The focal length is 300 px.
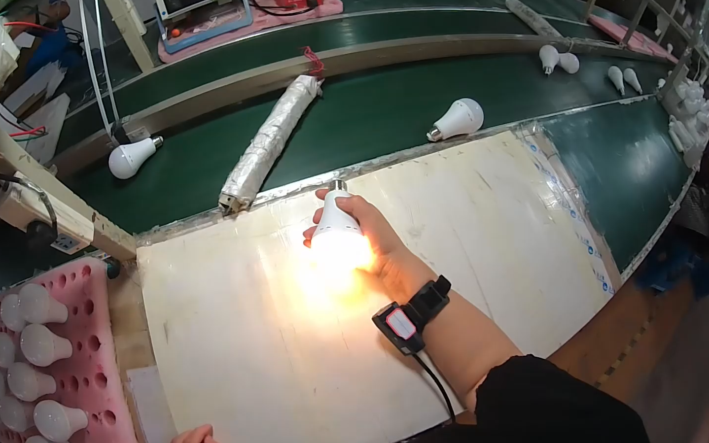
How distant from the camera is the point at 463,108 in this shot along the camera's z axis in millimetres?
496

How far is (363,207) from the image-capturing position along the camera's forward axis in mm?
366

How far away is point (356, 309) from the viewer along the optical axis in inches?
15.84

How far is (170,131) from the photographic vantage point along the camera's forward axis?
0.515 meters

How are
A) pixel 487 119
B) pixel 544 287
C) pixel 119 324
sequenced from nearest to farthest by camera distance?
pixel 119 324, pixel 544 287, pixel 487 119

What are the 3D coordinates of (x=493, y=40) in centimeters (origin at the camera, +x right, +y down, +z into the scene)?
(37.4, -45.7, 62.2)

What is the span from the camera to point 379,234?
0.367 metres

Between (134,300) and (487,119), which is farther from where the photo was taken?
(487,119)

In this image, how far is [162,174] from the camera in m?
0.499

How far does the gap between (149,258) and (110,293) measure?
0.345 ft

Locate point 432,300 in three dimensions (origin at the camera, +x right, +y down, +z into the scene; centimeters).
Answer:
(9.5, 9.5, 34.7)

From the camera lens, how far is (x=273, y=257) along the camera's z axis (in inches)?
16.71

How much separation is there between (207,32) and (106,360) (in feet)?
2.606

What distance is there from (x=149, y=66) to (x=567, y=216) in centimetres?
107.1

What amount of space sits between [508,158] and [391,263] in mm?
340

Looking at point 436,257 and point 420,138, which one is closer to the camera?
point 436,257

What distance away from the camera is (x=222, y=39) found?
655 mm

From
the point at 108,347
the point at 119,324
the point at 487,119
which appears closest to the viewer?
the point at 108,347

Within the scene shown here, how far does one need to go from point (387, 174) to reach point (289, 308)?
0.260m

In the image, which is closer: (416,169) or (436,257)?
(436,257)

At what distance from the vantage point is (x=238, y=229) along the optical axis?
0.436m

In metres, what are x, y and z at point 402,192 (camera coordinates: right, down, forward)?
(0.076, -0.046, 0.477)

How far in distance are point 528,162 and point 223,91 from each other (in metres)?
0.610
